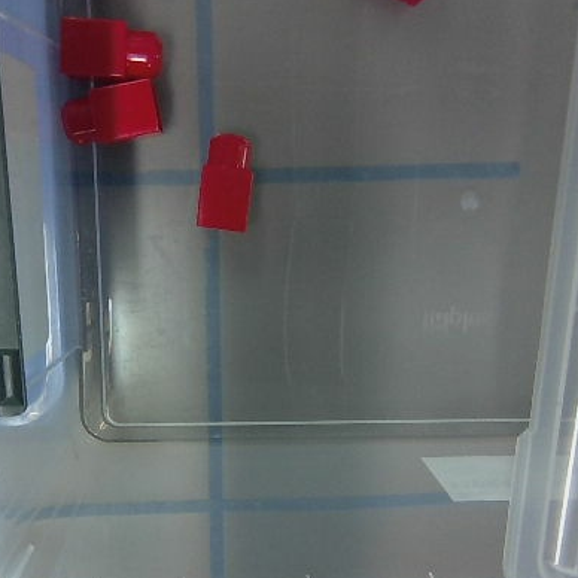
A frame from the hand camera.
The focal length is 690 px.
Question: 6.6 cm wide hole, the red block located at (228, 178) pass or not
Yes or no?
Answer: Yes

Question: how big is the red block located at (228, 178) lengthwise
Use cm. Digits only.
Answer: 5.8

